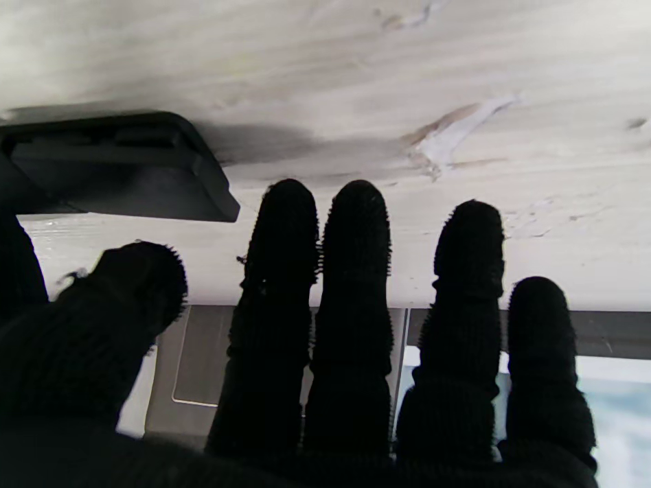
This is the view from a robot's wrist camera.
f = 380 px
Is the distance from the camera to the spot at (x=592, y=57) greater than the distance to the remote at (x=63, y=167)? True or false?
False
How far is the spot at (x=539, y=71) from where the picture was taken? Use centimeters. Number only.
8.0
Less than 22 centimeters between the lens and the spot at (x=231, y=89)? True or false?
True
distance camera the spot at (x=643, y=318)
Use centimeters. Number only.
46.5
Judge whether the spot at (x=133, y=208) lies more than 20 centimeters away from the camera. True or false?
False
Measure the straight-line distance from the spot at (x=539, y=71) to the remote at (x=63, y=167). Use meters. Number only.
0.128
